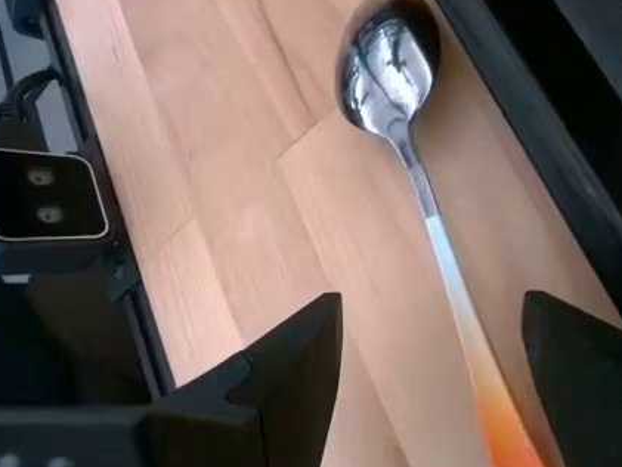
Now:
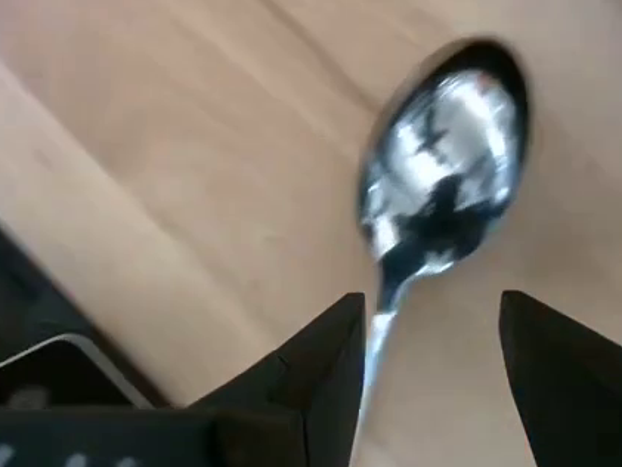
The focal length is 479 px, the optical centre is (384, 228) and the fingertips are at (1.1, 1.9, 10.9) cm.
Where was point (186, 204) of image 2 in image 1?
[171, 93]
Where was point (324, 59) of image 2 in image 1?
[260, 9]
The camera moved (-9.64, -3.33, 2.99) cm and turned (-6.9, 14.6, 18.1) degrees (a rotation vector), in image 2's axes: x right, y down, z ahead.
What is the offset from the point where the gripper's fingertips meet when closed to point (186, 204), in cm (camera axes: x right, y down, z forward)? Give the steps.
Same point in image 1: (171, 93)
Lens distortion: small
With the camera's turn undone = (171, 93) rotated by (6.9, -14.6, -18.1) degrees = (-61, 110)
Parallax in x = -61 - 186 = -247 px
Pixels from centre = -61 - 384 = -445 px
Depth = (focal length * move right - pixels from centre * move ahead) / parallax = (479 * (-9.64) - (-445) * 2.99) / (-247) = (-4617.56 - (-1330.55)) / (-247) = -3287.01 / (-247) = 13.3 cm
Right of the camera = (x - centre x) * depth / focal length = (186 - 384) * 13.3 / 479 = -5.5 cm
Down from the camera = (y - centre y) * depth / focal length = (204 - 228) * 13.3 / 479 = -0.7 cm
From the fingertips = (right, down, depth) - fingertips = (-5.5, -0.7, 13.3) - (1.1, 1.9, 10.9) = (-6.6, -2.6, 2.4) cm
Would the fingertips close on that exact spot? no
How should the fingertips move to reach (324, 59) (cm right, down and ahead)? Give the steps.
Same point in image 1: (260, 9)
Lens distortion: small
With the camera's turn undone = (260, 9) rotated by (6.9, -14.6, -18.1) degrees = (16, -17)
Parallax in x = 16 - 324 = -308 px
Pixels from centre = 16 - 384 = -368 px
Depth = (focal length * move right - pixels from centre * move ahead) / parallax = (479 * (-9.64) - (-368) * 2.99) / (-308) = (-4617.56 - (-1100.32)) / (-308) = -3517.24 / (-308) = 11.4 cm
Right of the camera = (x - centre x) * depth / focal length = (324 - 384) * 11.4 / 479 = -1.4 cm
Down from the camera = (y - centre y) * depth / focal length = (59 - 228) * 11.4 / 479 = -4.0 cm
From the fingertips = (right, down, depth) - fingertips = (-1.4, -4.0, 11.4) - (1.1, 1.9, 10.9) = (-2.5, -5.9, 0.5) cm
Would the fingertips close on that exact spot? no
